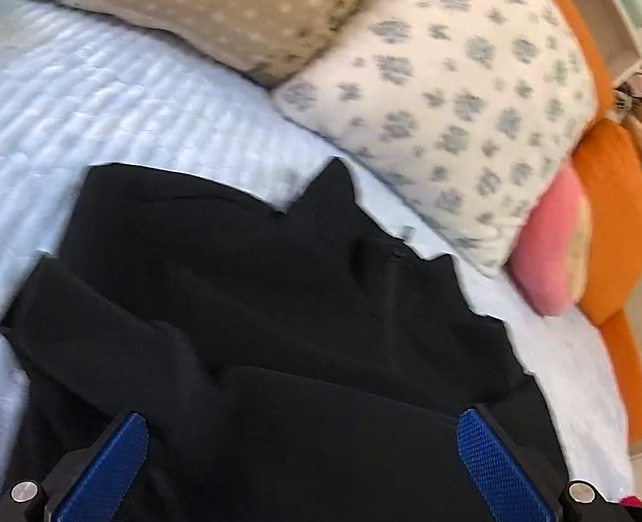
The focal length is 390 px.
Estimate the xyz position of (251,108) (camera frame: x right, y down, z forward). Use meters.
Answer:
(-0.068, -0.156, 0.368)

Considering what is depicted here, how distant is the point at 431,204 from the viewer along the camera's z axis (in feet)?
1.511

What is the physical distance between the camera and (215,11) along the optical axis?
0.975 feet

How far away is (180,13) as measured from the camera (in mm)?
294

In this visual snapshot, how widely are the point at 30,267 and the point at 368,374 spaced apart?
0.214 meters

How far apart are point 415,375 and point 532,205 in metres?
0.370

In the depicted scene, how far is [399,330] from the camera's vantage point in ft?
0.959

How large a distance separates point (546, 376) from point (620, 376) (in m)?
0.691

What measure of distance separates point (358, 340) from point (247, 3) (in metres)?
0.311

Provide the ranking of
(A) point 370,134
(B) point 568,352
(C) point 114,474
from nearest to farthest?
(C) point 114,474 → (A) point 370,134 → (B) point 568,352

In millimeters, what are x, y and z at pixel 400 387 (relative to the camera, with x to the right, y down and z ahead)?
(56, 87, 258)

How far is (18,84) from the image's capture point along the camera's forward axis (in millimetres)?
193

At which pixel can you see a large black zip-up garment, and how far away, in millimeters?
[270, 322], 221 millimeters

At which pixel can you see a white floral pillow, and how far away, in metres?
(454, 82), 0.372 metres

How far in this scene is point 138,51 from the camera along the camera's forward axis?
11.69 inches

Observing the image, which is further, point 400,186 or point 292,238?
point 400,186

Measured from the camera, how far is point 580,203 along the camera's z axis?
53.9 centimetres

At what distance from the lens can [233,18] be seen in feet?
1.009

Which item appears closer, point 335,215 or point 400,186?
point 335,215
